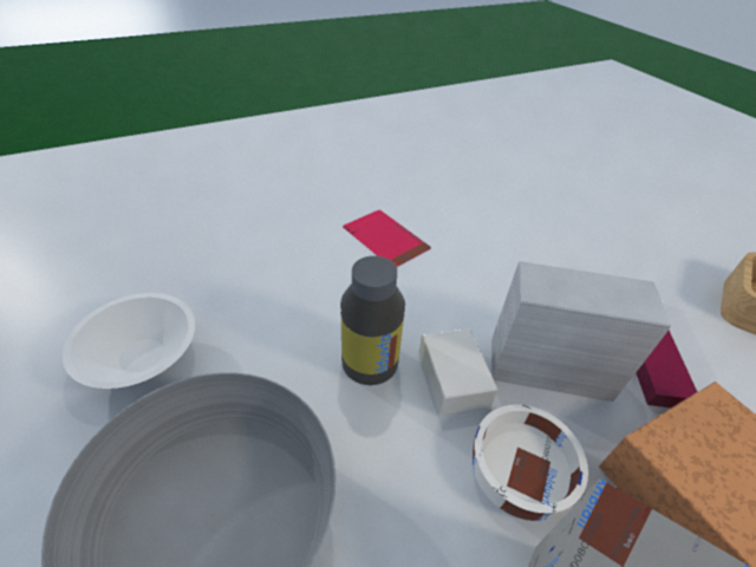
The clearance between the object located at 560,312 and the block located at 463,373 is 9 mm.
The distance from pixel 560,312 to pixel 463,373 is 81 mm.
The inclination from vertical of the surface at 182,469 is 90°.
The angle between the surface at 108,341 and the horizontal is 42°.
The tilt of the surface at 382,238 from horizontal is 0°.
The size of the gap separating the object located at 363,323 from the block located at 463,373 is 18 mm.
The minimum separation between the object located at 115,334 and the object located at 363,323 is 110 mm.
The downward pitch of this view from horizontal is 44°.
